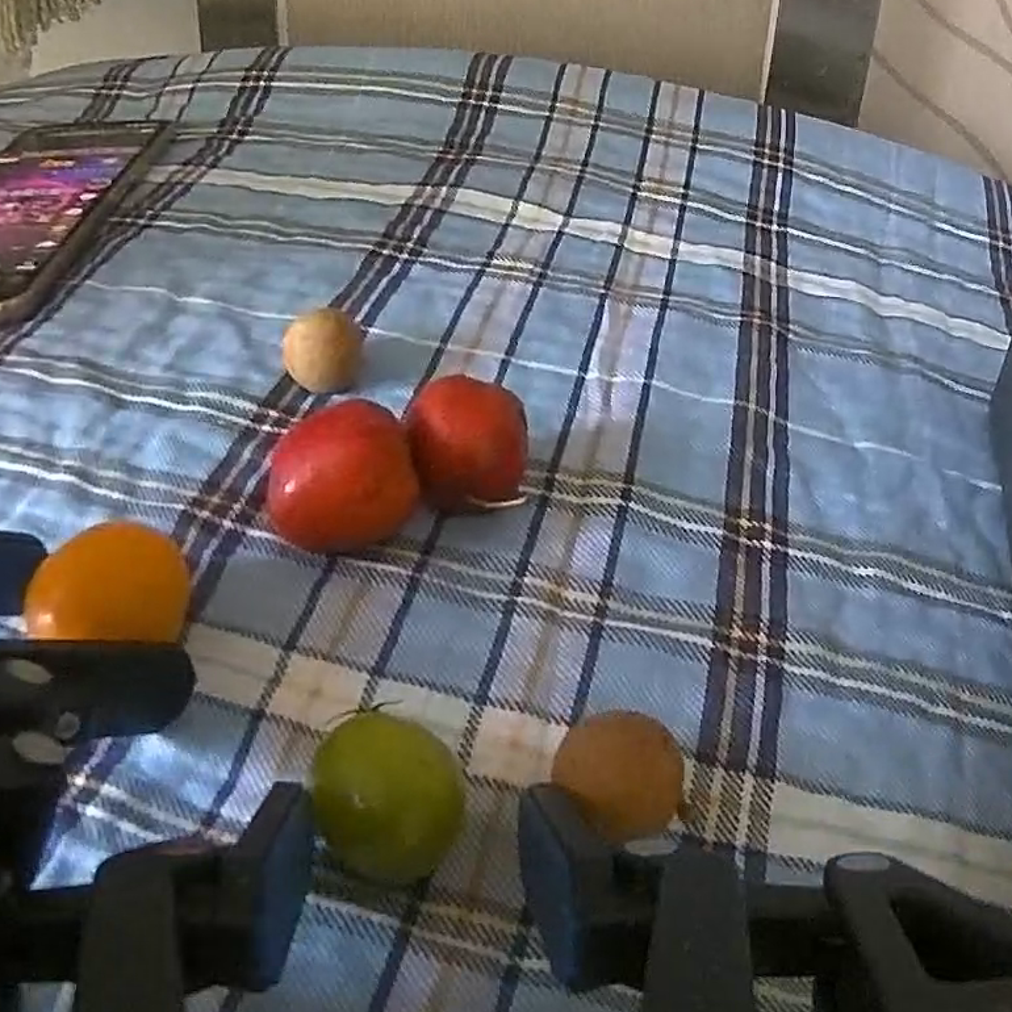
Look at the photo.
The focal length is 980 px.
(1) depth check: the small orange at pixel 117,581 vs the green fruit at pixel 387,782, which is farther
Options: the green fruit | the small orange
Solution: the small orange
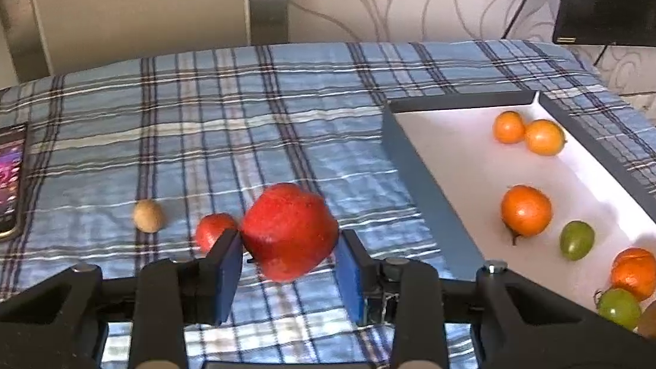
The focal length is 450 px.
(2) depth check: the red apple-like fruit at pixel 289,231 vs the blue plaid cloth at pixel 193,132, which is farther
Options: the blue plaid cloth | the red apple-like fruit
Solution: the blue plaid cloth
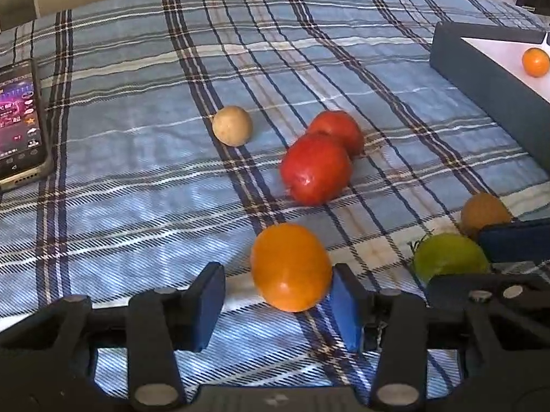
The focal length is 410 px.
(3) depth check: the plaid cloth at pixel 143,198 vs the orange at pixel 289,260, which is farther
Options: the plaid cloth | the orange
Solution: the plaid cloth
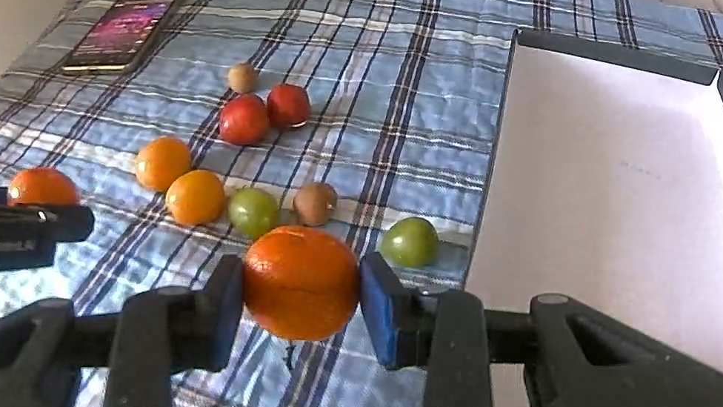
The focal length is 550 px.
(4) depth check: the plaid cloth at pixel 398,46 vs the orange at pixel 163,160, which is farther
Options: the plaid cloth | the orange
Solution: the plaid cloth
